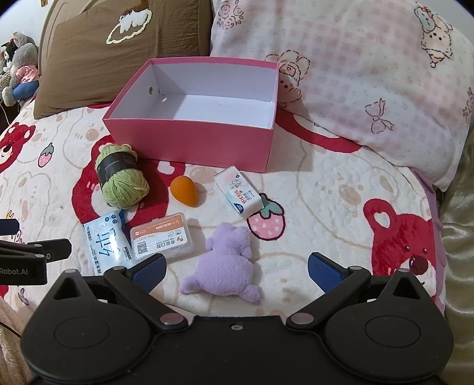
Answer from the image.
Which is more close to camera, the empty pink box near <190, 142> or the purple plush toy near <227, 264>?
purple plush toy
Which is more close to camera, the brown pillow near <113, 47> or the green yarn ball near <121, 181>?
green yarn ball
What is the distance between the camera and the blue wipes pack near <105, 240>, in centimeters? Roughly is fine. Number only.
29
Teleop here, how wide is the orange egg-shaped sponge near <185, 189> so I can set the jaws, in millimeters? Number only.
44
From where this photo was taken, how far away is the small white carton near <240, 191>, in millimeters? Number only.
341
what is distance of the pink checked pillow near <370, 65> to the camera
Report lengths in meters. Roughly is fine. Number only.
0.30
